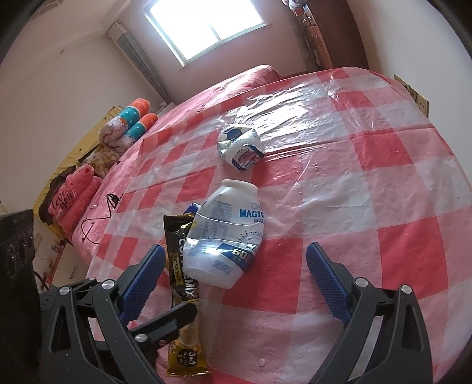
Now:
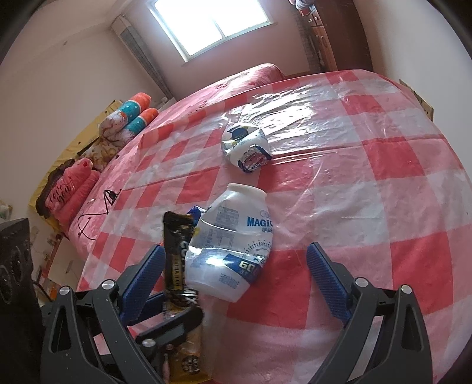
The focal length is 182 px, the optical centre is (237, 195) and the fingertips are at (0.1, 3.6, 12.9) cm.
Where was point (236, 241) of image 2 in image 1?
[229, 232]
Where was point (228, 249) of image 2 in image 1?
[222, 239]
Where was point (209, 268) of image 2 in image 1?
[205, 255]
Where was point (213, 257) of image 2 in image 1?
[208, 246]
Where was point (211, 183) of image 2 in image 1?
[208, 182]
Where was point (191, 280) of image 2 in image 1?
[188, 266]
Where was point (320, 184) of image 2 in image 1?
[309, 177]
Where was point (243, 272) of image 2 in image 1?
[236, 259]
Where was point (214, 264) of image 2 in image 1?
[209, 252]
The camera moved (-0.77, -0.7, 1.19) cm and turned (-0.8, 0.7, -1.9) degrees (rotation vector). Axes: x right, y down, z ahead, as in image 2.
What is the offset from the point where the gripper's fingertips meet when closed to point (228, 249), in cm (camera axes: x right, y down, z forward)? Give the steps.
Same point in image 1: (222, 239)
Lens distortion: too large to triangulate
Depth ≈ 12.4 cm
Right of the camera = (x - centre x) · depth / focal length = (228 - 237) · 12.4 / 182 = -0.6 cm
Down from the camera = (y - centre y) · depth / focal length = (249 - 195) · 12.4 / 182 = 3.7 cm
From the fingertips = (right, down, depth) - fingertips = (-0.6, 3.7, 12.4) - (0.1, 3.6, 12.9) = (-0.7, 0.1, -0.5) cm
Between the fingers? yes
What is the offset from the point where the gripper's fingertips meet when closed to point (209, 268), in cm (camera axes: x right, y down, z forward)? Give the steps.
Same point in image 1: (205, 255)
Lens distortion: too large to triangulate
Depth ≈ 10.9 cm
Right of the camera ≈ -1.8 cm
Down from the camera ≈ 4.7 cm
From the fingertips = (right, down, depth) - fingertips = (-1.8, 4.7, 10.9) - (0.1, 3.6, 12.9) = (-1.9, 1.1, -2.0) cm
Between the fingers? yes
